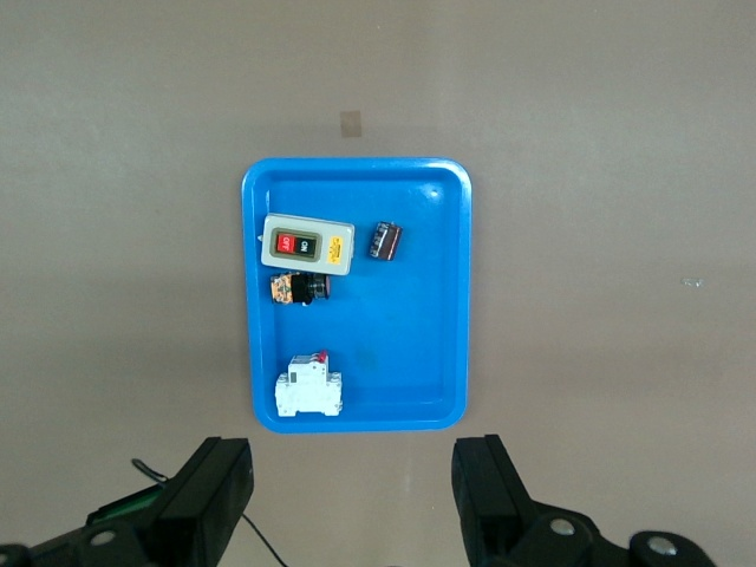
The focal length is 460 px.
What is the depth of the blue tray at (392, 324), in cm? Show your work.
Physical size: about 32.8 cm
Edge pixels: (356, 158), (356, 430)
Size in pixels = 430 - 158 = 272 px
Depth = focal length * physical size / size in pixels = 460 * 32.8 / 272 = 55.5 cm
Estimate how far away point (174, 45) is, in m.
0.51
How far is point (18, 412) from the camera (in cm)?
58.0
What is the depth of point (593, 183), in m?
0.56
